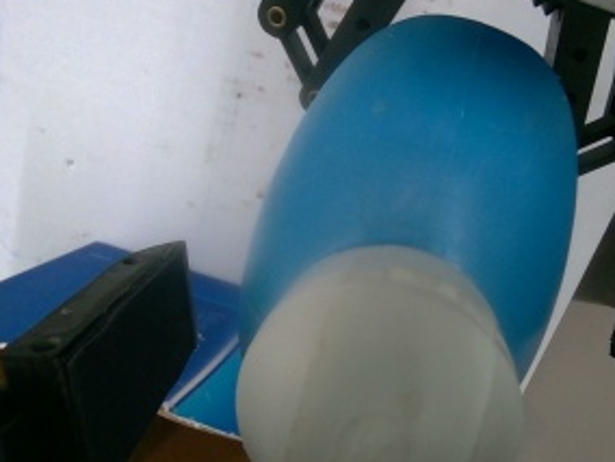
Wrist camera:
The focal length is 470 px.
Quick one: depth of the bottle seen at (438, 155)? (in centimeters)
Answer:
~6 cm
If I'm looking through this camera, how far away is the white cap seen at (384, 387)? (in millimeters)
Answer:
~38 mm
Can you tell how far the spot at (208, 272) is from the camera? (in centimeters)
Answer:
~40 cm
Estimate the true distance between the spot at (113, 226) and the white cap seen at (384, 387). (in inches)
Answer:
~16 in
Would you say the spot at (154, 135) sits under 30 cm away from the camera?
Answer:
no
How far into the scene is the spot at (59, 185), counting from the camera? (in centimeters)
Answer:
~40 cm
